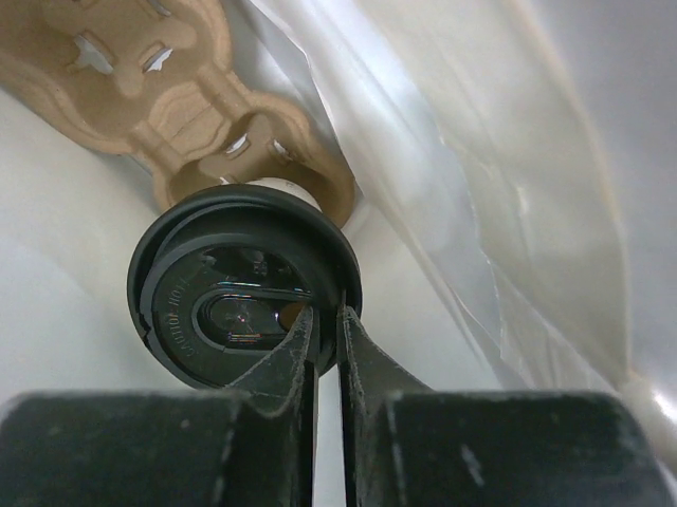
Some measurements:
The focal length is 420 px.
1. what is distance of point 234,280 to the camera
The camera is 147 millimeters from point 234,280.
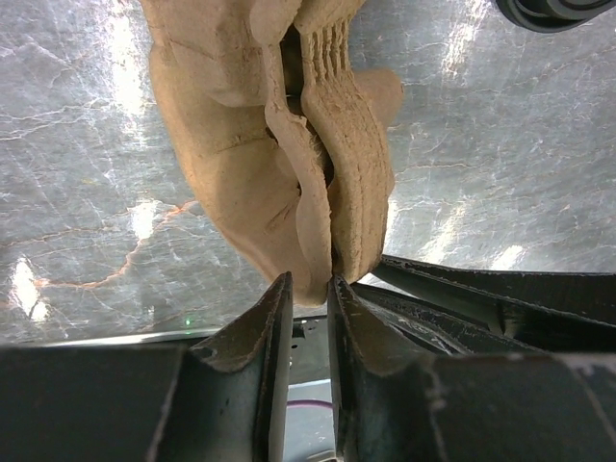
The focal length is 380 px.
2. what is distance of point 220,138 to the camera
The camera is 165 millimeters from point 220,138.
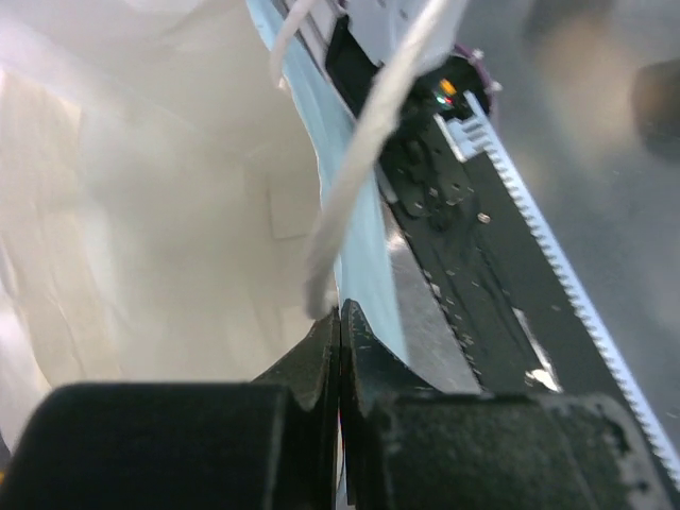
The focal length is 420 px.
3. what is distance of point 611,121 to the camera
The camera is 413 millimeters from point 611,121.
